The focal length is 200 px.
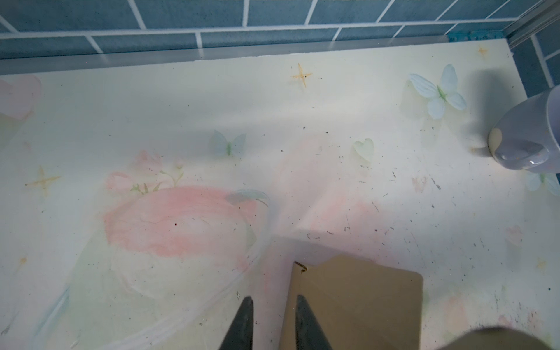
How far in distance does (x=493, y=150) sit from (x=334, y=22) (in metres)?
0.333

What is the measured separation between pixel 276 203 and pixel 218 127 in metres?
0.120

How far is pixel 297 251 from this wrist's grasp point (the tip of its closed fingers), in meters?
0.163

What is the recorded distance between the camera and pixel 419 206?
0.300 m

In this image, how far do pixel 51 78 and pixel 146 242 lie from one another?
0.684 ft

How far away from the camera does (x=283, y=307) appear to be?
0.239 metres

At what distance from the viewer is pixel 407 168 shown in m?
0.306

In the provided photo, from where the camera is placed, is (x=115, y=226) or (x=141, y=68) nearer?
(x=115, y=226)

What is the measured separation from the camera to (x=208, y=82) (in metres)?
0.262

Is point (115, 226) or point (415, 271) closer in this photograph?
point (115, 226)

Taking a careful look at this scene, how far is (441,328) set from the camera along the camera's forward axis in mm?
278

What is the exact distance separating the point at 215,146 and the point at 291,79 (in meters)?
0.146

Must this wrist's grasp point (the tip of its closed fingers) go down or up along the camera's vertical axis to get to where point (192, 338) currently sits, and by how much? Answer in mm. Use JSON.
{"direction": "down", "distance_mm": 100}

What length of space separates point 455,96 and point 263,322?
465 millimetres

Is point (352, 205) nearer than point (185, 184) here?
No

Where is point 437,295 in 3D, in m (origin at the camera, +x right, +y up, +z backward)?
(0.241, -0.141, -0.284)

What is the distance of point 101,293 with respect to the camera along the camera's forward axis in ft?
0.678

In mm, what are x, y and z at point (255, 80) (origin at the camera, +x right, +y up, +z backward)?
(-24, 145, -276)

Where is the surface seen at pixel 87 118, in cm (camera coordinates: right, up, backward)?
(-21.4, 8.0, -22.8)

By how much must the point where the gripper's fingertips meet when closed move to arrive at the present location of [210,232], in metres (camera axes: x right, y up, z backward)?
(-0.074, 0.004, -0.142)

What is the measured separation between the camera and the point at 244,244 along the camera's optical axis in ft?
0.793

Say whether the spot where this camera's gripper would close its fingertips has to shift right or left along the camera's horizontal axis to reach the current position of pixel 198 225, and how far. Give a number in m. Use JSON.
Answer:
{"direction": "left", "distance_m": 0.087}

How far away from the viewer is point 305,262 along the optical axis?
0.829 feet

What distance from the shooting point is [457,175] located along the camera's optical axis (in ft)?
1.061

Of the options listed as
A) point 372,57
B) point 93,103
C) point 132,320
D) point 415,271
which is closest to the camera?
point 132,320

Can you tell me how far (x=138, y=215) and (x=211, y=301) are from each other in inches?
4.88

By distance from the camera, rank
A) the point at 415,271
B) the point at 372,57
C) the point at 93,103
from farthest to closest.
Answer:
the point at 372,57
the point at 415,271
the point at 93,103
